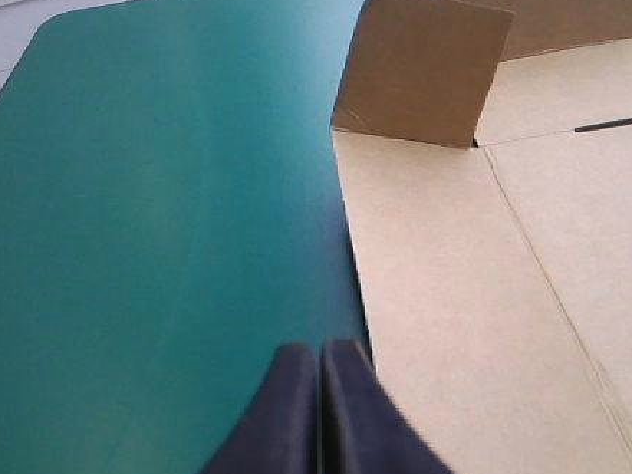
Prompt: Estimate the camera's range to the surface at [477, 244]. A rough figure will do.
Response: About 39 cm

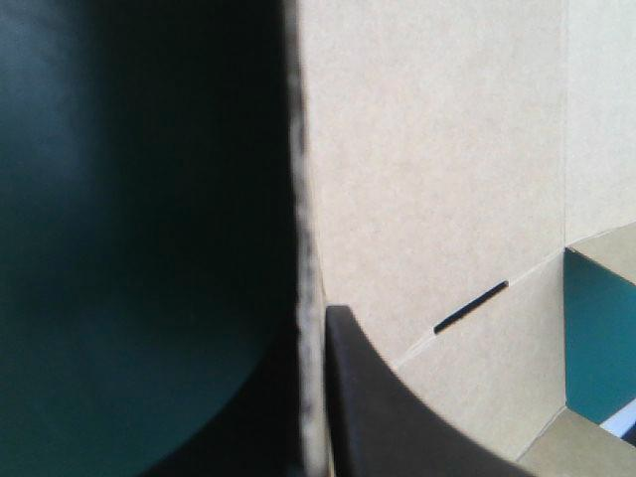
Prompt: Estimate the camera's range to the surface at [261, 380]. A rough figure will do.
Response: About 8 cm

